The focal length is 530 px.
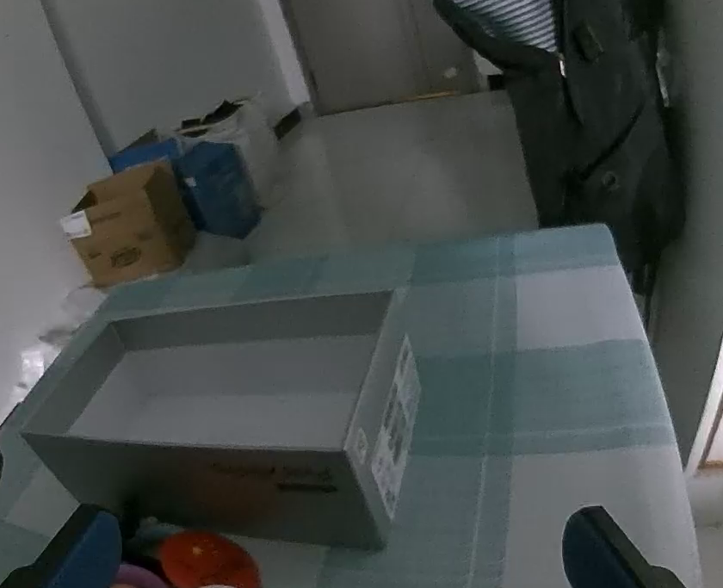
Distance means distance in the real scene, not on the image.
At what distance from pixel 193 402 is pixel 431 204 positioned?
4.025 feet

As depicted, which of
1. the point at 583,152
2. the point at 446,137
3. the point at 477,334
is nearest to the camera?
the point at 477,334

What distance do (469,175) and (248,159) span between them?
676mm

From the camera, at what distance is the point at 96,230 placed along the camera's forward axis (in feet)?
3.74

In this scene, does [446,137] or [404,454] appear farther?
[446,137]

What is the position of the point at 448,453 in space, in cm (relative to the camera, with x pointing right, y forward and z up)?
(4.0, 23.1, -7.1)

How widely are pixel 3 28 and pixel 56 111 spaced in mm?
284

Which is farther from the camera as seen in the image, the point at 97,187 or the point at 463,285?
the point at 97,187

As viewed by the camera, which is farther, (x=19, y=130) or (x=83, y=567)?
(x=19, y=130)

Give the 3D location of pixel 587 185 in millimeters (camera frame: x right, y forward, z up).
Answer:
(210, 460, 105)

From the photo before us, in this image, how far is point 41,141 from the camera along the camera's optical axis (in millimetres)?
1132

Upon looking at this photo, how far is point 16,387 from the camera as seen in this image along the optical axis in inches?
40.43

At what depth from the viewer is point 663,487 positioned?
18.1 cm

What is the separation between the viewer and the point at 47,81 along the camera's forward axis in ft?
3.73

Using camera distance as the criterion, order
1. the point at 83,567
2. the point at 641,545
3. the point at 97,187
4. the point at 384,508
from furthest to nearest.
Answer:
the point at 97,187 > the point at 384,508 > the point at 641,545 > the point at 83,567

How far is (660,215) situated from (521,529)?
417mm

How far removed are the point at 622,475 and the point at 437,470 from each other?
8.2 cm

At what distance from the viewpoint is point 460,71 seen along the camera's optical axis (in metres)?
2.33

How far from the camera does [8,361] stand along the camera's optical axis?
1014 mm

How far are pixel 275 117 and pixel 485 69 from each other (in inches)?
39.41

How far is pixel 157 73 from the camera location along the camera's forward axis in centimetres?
159.4

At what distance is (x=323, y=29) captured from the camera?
7.750 ft

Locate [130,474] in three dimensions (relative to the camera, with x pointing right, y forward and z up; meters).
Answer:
(-0.102, 0.208, -0.077)
